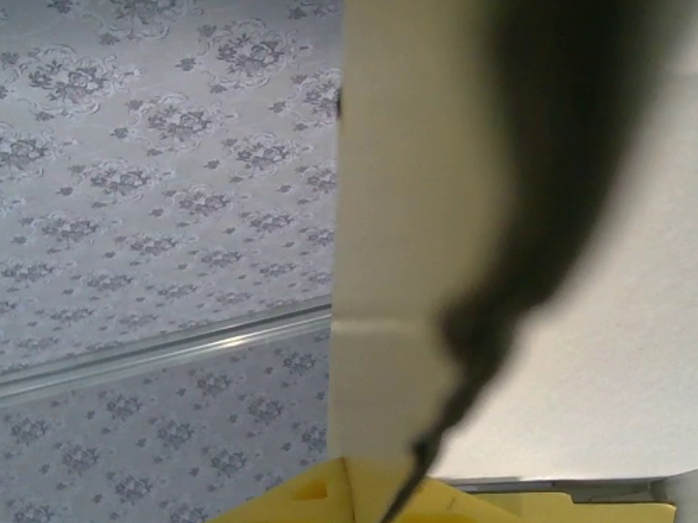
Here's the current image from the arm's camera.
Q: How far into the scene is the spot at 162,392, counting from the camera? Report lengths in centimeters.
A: 78.9 centimeters.
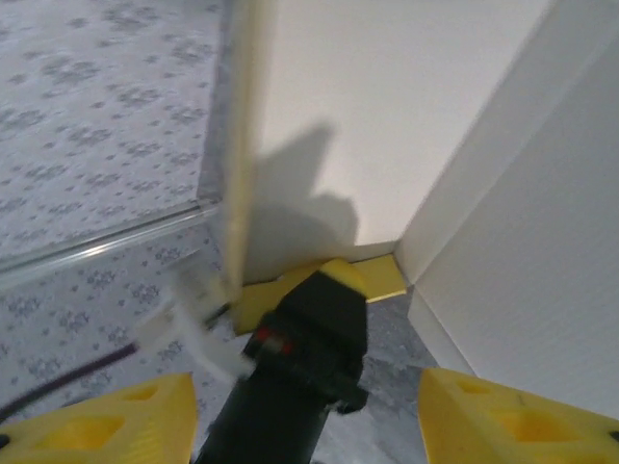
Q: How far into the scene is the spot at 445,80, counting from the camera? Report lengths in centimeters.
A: 19.2 centimeters.
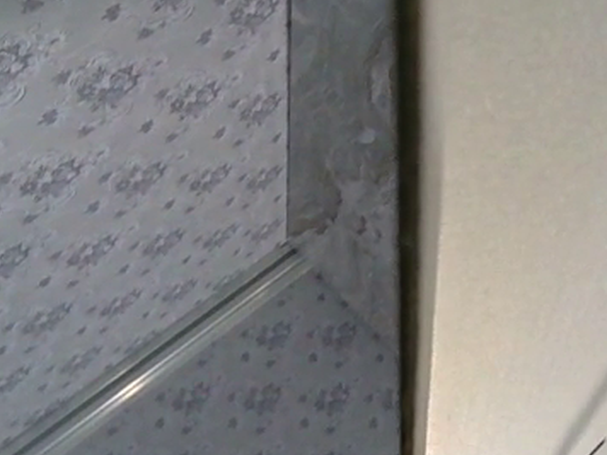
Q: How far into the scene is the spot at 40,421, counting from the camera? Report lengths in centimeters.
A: 79.3 centimeters.
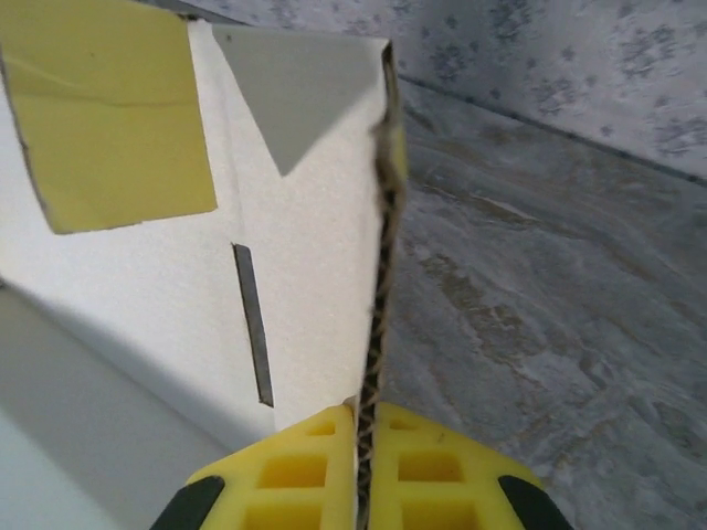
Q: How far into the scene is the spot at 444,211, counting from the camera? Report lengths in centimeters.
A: 41.3 centimeters.
